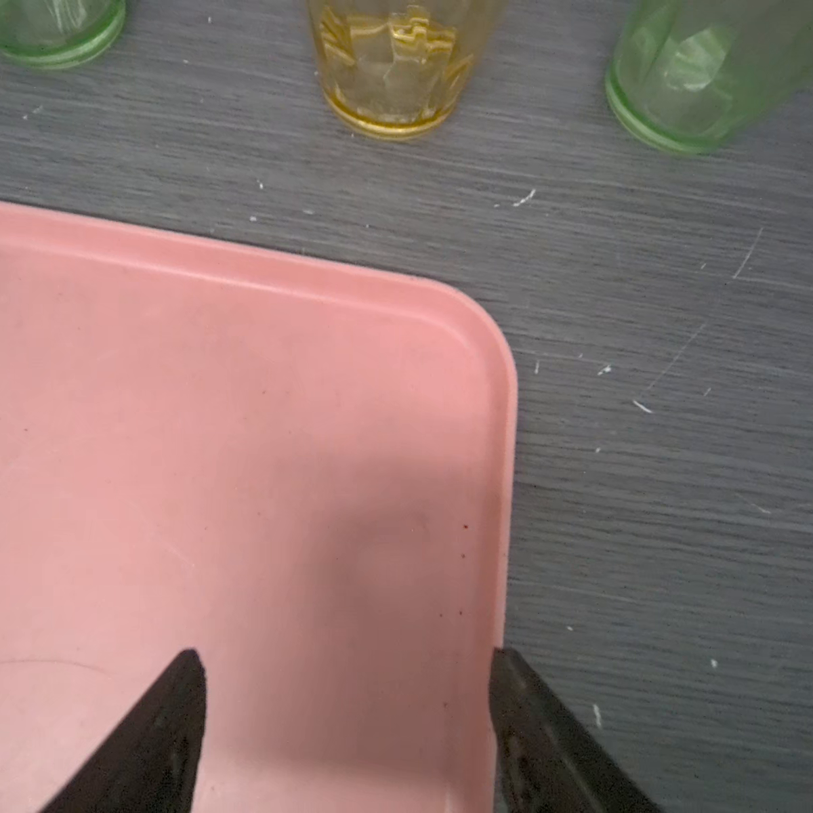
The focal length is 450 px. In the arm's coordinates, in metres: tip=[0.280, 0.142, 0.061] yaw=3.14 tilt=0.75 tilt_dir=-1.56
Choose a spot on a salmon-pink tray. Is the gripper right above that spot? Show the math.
Salmon-pink tray: pixel (91, 447)
Spot straight below the gripper: (350, 628)
Error right in the image ≈ -0.085 m
Error up in the image ≈ 0.053 m
Image right, in the arm's axes = (cos(yaw), sin(yaw)) = (cos(3.14), sin(3.14)) = (-1.000, 0.002)
Image up, in the arm's axes = (-sin(yaw), cos(yaw)) = (-0.002, -1.000)
Move = error right × image right + error up × image up = -0.085 × (-1.000, 0.002) + 0.053 × (-0.002, -1.000) = (0.085, -0.053) m
New position = tip + move = (0.280, 0.142) + (0.085, -0.053) = (0.365, 0.089) m
Distance to move = √(0.085² + (-0.053)²) = 0.100 m
Lined up (within 0.02 m)? 0.100 ≥ 0.02, so no
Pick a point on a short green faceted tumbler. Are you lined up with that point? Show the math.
Short green faceted tumbler: pixel (51, 35)
Spot straight below the gripper: (350, 628)
Error right in the image ≈ -0.116 m
Error up in the image ≈ 0.204 m
Image right, in the arm's axes = (cos(yaw), sin(yaw)) = (cos(3.14), sin(3.14)) = (-1.000, 0.002)
Image up, in the arm's axes = (-sin(yaw), cos(yaw)) = (-0.002, -1.000)
Move = error right × image right + error up × image up = -0.116 × (-1.000, 0.002) + 0.204 × (-0.002, -1.000) = (0.116, -0.204) m
New position = tip + move = (0.280, 0.142) + (0.116, -0.204) = (0.396, -0.062) m
Distance to move = √(0.116² + (-0.204)²) = 0.235 m
Lined up (within 0.02 m)? 0.235 ≥ 0.02, so no
